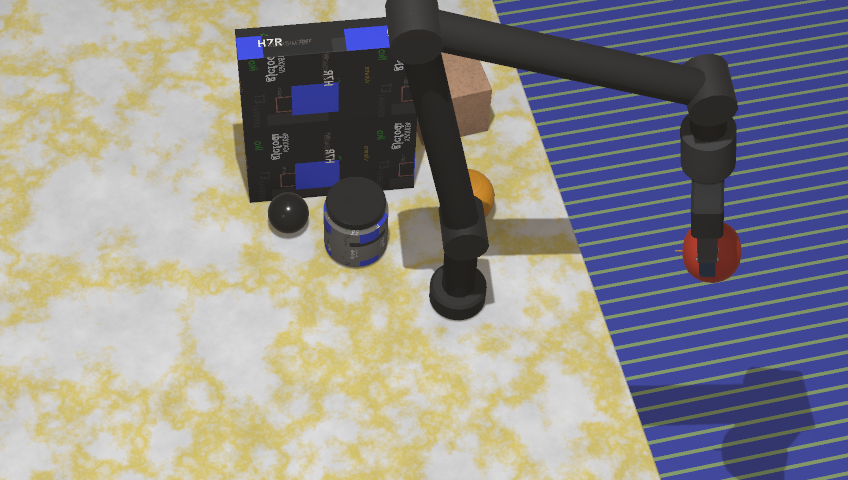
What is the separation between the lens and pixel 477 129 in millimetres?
2516

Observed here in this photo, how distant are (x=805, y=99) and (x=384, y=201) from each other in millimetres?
1486

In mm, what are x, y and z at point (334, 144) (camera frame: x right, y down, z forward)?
(-121, -129, 2357)

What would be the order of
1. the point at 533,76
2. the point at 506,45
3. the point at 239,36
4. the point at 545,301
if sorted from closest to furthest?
the point at 506,45
the point at 239,36
the point at 545,301
the point at 533,76

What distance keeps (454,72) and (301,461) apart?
0.610 m

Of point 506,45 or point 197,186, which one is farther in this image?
point 197,186

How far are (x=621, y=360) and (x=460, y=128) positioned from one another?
82.7 centimetres

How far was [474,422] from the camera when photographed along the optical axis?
2253 millimetres

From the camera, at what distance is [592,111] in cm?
350.0

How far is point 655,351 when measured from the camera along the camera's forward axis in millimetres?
3183

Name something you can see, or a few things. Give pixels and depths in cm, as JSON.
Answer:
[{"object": "ball", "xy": [288, 213], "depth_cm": 237.0}, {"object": "jar", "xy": [355, 222], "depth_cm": 230.3}]

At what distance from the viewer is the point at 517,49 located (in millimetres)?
1927

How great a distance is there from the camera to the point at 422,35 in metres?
1.865

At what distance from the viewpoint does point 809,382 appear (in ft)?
10.356

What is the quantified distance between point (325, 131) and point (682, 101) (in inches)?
20.72

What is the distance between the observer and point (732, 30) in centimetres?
363.7

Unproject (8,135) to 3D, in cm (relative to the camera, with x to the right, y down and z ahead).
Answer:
(-59.5, -15.0, 249.4)

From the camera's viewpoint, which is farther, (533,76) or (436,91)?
(533,76)
